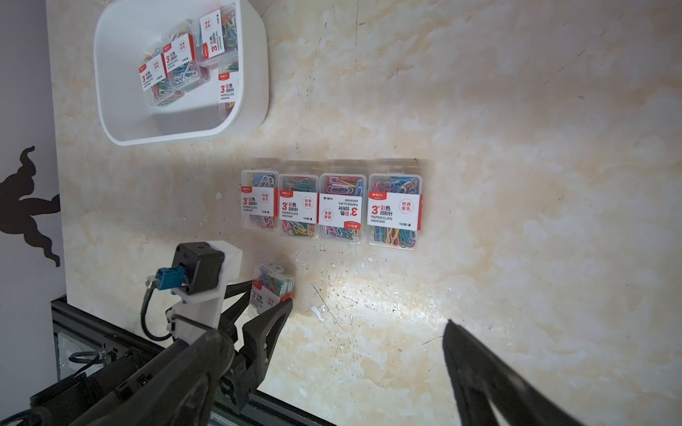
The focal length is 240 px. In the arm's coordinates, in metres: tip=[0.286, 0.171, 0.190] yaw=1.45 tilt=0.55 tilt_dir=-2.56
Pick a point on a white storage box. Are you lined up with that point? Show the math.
White storage box: at (110, 110)
Where the gripper would land: (394, 247)
Offset right in the image ≈ -0.377 m
Offset up in the image ≈ 0.159 m
Image right, in the arm's axes = (cos(yaw), sin(yaw)) = (cos(1.45), sin(1.45)) = (0.121, 0.993)
Image up, in the arm's axes = (-sin(yaw), cos(yaw)) = (-0.993, 0.121)
Move = offset right × image right + offset up × image up = -0.377 × (0.121, 0.993) + 0.159 × (-0.993, 0.121) = (-0.204, -0.355) m
New position = tip + move = (0.286, 0.171) + (-0.204, -0.355) = (0.082, -0.184) m
Distance to move = √((-0.204)² + (-0.355)²) = 0.409 m
Lined up (within 0.02 m)? 0.409 ≥ 0.02, so no
